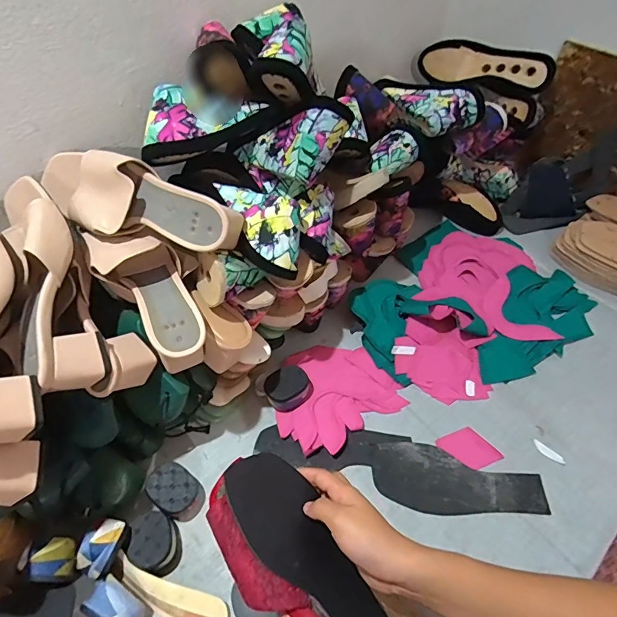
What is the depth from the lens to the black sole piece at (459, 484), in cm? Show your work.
Opposite edges: (372, 463), (550, 513)
Real span parallel to the image plane ≈ 23.3 cm
Span in the image = sqrt((550 - 372)^2 + (513 - 463)^2) = 185 px
Focal length ≈ 420 px
Depth = focal length * real span / span in the image = 420 * 23.3 / 185 = 52.9 cm
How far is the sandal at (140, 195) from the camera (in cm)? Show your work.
Opposite edges: (42, 176), (241, 229)
Real span parallel to the image plane ≈ 23.5 cm
Span in the image = sqrt((241 - 42)^2 + (229 - 176)^2) = 206 px
Depth = focal length * real span / span in the image = 420 * 23.5 / 206 = 47.9 cm
